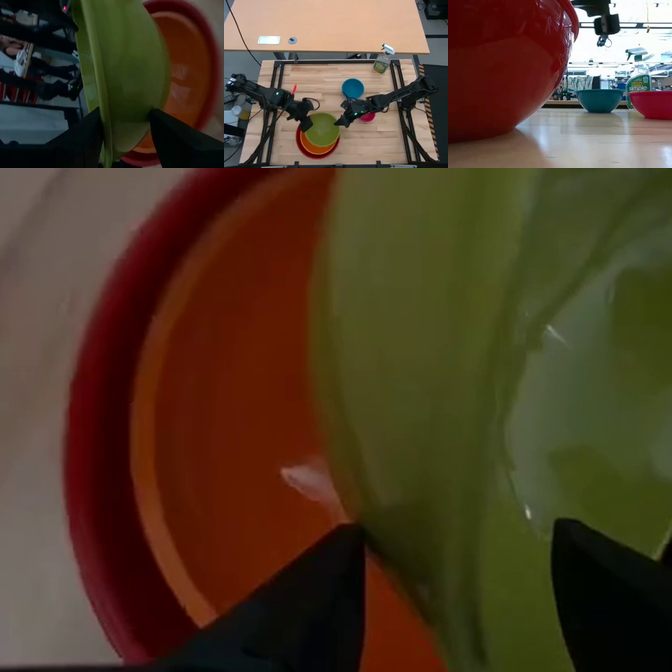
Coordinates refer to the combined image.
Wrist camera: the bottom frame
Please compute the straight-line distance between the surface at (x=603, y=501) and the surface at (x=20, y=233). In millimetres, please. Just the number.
257
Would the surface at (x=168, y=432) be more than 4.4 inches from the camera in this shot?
Yes
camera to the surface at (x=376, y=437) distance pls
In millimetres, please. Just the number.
100
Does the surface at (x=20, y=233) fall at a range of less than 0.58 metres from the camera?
Yes
